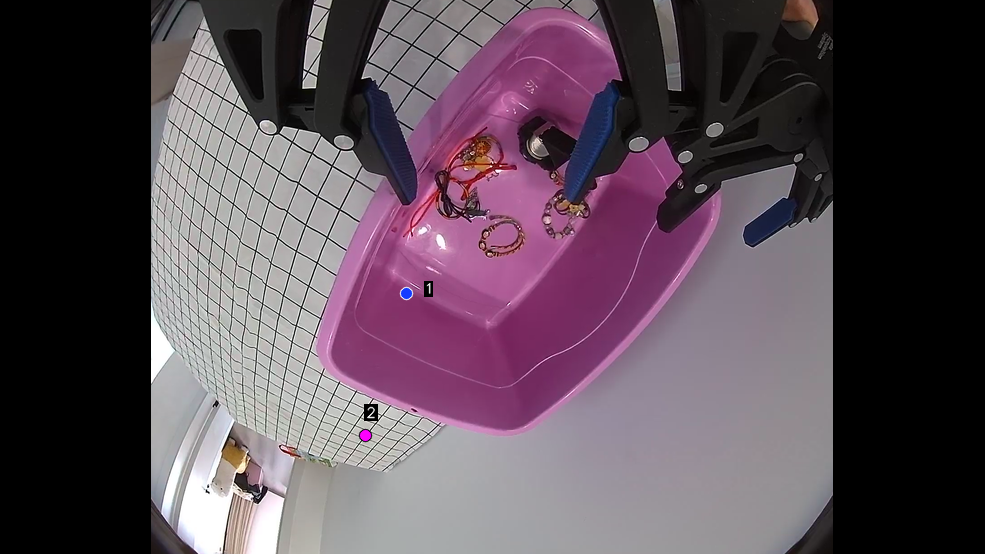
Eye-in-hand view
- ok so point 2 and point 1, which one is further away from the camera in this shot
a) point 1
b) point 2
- b
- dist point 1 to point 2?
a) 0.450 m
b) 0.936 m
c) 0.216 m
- a
